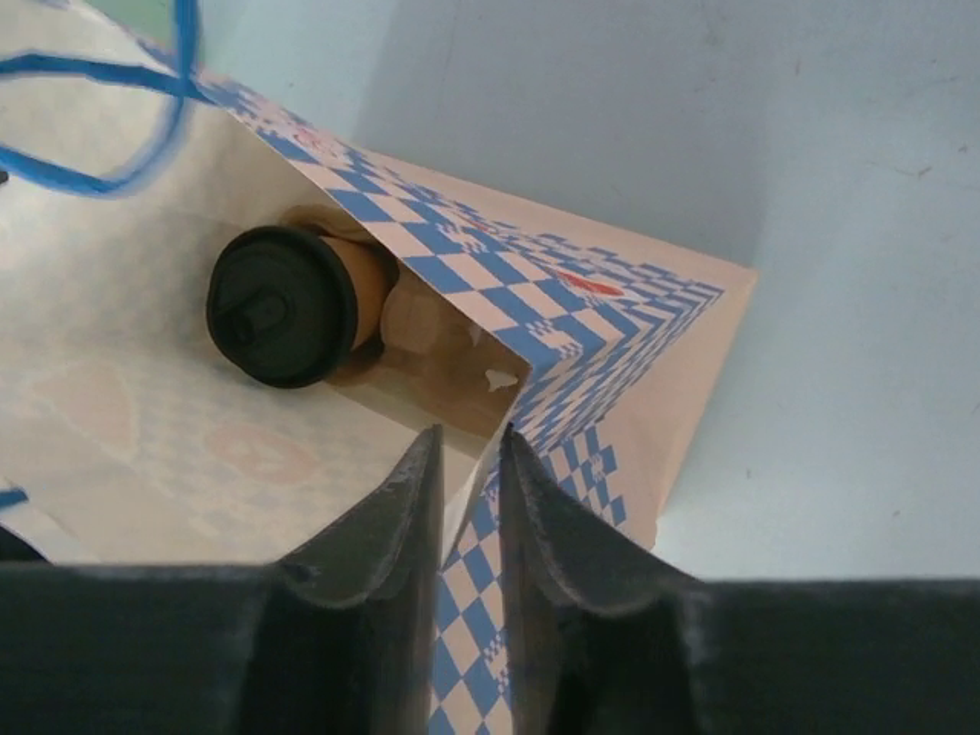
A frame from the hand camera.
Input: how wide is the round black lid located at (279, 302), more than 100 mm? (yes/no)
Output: no
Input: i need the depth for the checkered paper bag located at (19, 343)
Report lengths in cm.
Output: 28.2
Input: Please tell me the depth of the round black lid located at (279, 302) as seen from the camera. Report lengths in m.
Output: 0.343
